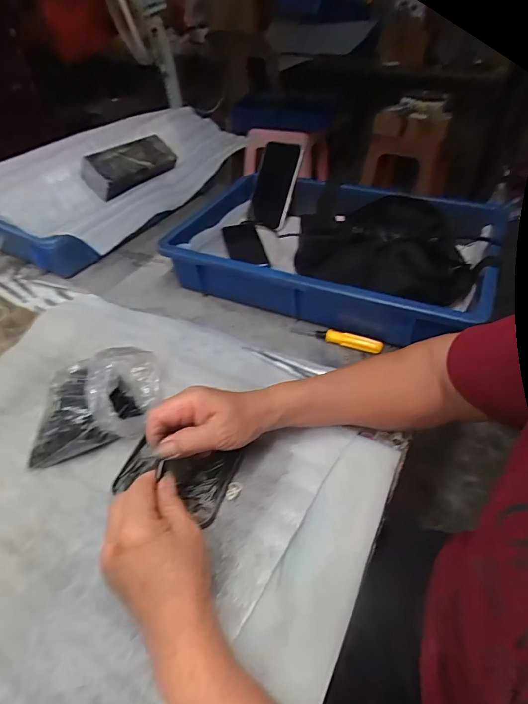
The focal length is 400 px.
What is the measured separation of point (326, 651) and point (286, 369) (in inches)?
10.85

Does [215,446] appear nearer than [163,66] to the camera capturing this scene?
Yes

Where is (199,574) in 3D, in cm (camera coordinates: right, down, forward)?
(-4.3, 14.7, 26.3)

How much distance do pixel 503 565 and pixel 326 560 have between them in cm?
12.5

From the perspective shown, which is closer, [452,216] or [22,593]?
[22,593]

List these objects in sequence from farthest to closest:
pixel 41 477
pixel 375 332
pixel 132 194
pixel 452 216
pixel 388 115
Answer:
pixel 388 115, pixel 132 194, pixel 452 216, pixel 375 332, pixel 41 477

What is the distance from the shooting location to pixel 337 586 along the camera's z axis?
12.13 inches

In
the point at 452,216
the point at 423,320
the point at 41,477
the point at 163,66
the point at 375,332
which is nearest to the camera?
the point at 41,477

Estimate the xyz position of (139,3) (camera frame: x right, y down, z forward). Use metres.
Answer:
(-0.497, -1.398, 1.601)

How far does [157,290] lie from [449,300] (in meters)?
0.41

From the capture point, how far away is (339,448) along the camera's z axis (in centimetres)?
38.8

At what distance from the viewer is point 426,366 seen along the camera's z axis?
1.247 feet

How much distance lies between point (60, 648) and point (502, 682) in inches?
11.59

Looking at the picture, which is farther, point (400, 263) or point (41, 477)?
point (400, 263)

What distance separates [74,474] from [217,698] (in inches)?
9.42

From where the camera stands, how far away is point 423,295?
50.9 cm

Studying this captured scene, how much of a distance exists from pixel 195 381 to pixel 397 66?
176.6cm

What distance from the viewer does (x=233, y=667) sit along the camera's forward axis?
24.2 cm

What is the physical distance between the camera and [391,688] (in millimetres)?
521

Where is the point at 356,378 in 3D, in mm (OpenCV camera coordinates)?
(90, 26, 388)

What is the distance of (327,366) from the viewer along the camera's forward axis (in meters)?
0.48

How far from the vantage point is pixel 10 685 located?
0.891 ft

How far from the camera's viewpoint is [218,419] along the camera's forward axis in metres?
0.33
